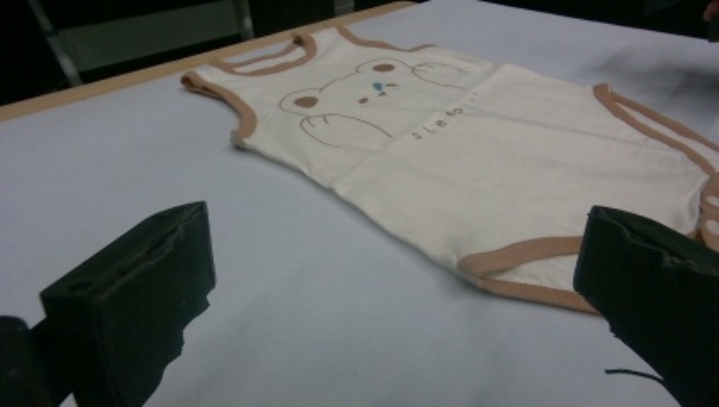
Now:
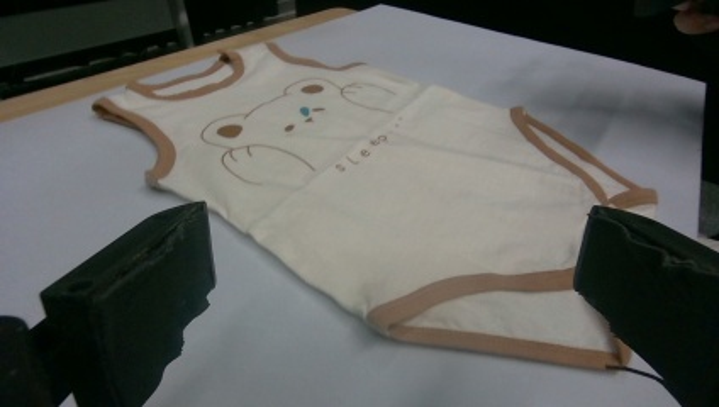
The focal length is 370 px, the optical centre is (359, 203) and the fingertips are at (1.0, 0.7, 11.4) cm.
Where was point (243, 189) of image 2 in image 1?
[323, 150]
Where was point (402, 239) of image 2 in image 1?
[487, 201]
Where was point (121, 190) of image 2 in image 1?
[207, 150]
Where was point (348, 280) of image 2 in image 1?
[433, 233]
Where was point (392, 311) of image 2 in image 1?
[483, 262]
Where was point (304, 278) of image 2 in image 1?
[388, 230]
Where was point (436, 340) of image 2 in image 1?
[531, 294]
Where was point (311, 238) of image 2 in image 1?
[392, 194]
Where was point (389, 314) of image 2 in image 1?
[479, 265]
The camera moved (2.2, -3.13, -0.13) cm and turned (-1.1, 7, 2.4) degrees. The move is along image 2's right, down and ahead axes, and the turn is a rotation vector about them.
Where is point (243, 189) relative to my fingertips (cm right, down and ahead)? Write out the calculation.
In image 1: (323, 150)
Lens distortion: small
Corrected for the turn = (323, 150) rotated by (1.1, -7, -2.4) degrees = (274, 144)
Parallax in y = 144 - 189 = -45 px
Pixels from centre = 144 - 203 = -59 px
Depth = (focal length * move down - pixels from centre * move ahead) / parallax = (370 * (-3.13) - (-59) * (-0.13)) / (-45) = (-1158.1 - 7.67) / (-45) = -1165.77 / (-45) = 25.9 cm
Right of the camera = (x - centre x) * depth / focal length = (243 - 359) * 25.9 / 370 = -8.1 cm
Down from the camera = (y - centre y) * depth / focal length = (189 - 203) * 25.9 / 370 = -1.0 cm
From the fingertips = (right, down, depth) - fingertips = (-8.1, -1.0, 25.9) - (1.0, 0.7, 11.4) = (-9.1, -1.7, 14.5) cm
Would closing now pinch that exact spot? no
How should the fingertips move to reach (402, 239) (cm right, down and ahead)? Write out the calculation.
In image 1: (487, 201)
Lens distortion: small
Corrected for the turn = (487, 201) rotated by (1.1, -7, -2.4) degrees = (438, 190)
Parallax in y = 190 - 239 = -49 px
Pixels from centre = 190 - 203 = -13 px
Depth = (focal length * move down - pixels from centre * move ahead) / parallax = (370 * (-3.13) - (-13) * (-0.13)) / (-49) = (-1158.1 - 1.69) / (-49) = -1159.79 / (-49) = 23.7 cm
Right of the camera = (x - centre x) * depth / focal length = (402 - 359) * 23.7 / 370 = 2.8 cm
Down from the camera = (y - centre y) * depth / focal length = (239 - 203) * 23.7 / 370 = 2.3 cm
From the fingertips = (right, down, depth) - fingertips = (2.8, 2.3, 23.7) - (1.0, 0.7, 11.4) = (1.8, 1.6, 12.3) cm
Would closing now pinch that exact spot? no
